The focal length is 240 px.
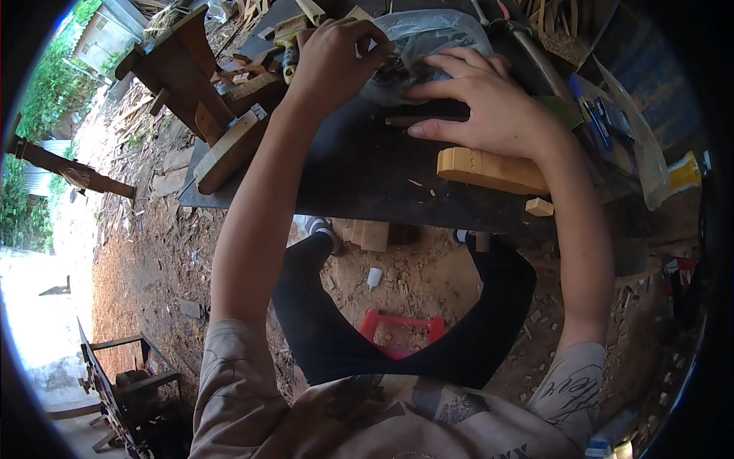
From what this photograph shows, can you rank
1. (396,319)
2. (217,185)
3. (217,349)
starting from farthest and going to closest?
(396,319) → (217,185) → (217,349)

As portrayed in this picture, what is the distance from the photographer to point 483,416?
0.192m

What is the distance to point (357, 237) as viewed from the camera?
3.093 ft

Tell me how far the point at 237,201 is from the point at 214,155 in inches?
3.47

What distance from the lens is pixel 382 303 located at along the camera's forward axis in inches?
40.00

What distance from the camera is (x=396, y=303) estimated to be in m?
1.003

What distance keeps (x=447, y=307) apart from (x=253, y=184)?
0.967 meters

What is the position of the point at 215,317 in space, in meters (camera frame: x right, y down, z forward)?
(-0.165, 0.097, 0.215)

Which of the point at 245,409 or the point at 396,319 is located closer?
the point at 245,409

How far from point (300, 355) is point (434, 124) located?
551mm

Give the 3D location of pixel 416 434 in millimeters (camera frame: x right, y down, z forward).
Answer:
(61, 227, 184)

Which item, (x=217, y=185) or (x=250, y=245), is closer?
(x=250, y=245)

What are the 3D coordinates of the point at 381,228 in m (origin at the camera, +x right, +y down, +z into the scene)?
(0.075, -0.008, 0.888)

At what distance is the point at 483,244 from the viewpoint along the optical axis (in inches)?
22.11

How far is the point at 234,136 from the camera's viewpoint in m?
0.235

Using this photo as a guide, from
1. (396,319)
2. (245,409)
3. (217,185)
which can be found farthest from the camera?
(396,319)

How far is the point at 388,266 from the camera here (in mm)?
1030

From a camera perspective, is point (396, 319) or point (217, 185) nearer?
point (217, 185)

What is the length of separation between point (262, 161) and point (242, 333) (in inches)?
6.80

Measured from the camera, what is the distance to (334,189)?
24.3 centimetres

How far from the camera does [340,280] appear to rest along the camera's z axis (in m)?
1.075

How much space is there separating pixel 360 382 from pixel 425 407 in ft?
0.417

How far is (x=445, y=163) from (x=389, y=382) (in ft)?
1.183
